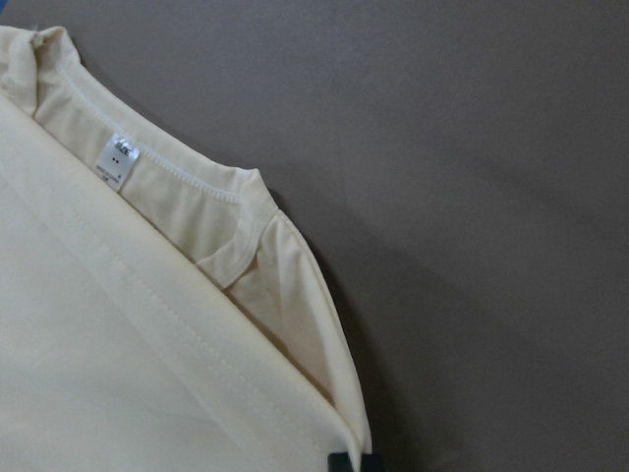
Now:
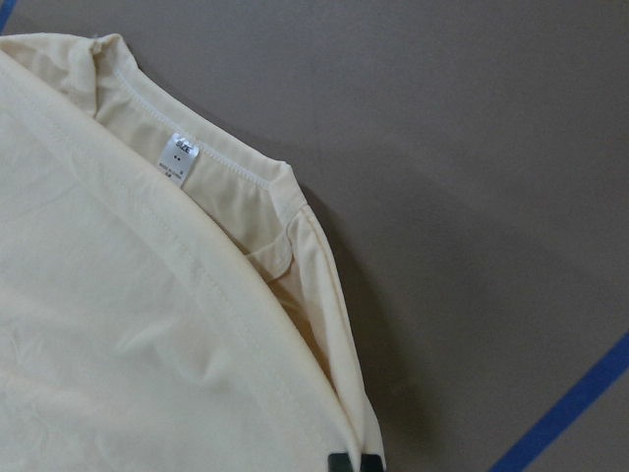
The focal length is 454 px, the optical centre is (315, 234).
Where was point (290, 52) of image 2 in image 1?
[309, 66]
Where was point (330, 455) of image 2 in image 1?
moved
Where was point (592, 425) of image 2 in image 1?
out of view
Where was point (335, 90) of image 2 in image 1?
[361, 110]
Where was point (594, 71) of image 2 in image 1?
out of view
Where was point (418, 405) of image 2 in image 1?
out of view
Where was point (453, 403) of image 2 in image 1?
out of view
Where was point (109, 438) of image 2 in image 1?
out of view
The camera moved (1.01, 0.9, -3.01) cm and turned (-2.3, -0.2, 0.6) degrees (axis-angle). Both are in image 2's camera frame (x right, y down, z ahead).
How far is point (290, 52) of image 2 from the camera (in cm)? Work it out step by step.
Match in image 1: (309, 66)
Lens distortion: small
With the camera's turn undone = (309, 66) rotated by (2.3, 0.2, -0.6) degrees = (309, 45)
Parallax in x = 309 - 290 = 19 px
Pixels from centre = 309 - 315 = -6 px
Depth = (focal length · move right - pixels from centre · move ahead) / parallax = (454 · 1.01 - (-6) · (-3.01)) / 19 = (458.54 - 18.06) / 19 = 440.48 / 19 = 23.2 cm
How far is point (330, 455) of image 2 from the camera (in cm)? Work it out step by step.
Match in image 1: it moved, so can't triangulate
Depth ≈ 15.7 cm
